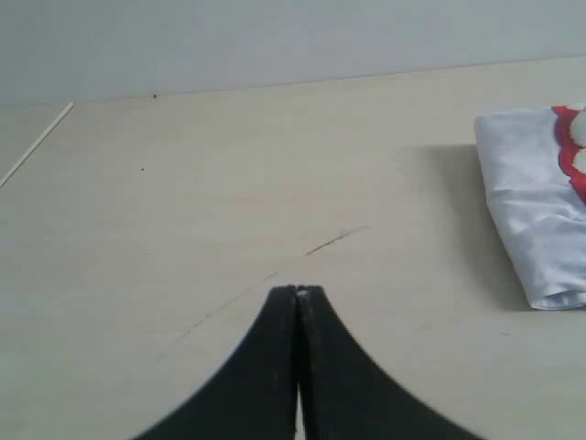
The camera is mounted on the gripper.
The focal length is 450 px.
The 3D distance between point x=211, y=226 and point x=289, y=123 comes to 0.203 m.
The 3D distance between point x=262, y=340 and point x=450, y=371 comes to 0.232 m.
The 3D distance between point x=135, y=51 and point x=463, y=333 comes to 0.552 m.
The distance between the lens and point x=450, y=371 is 0.280 m.
The camera sees point x=211, y=226 at a depth of 0.419 m.
Relative to the camera, point x=558, y=25 sits at a depth of 0.605 m.
The range offset of point x=463, y=333 beyond point x=262, y=340 is 0.212 m.
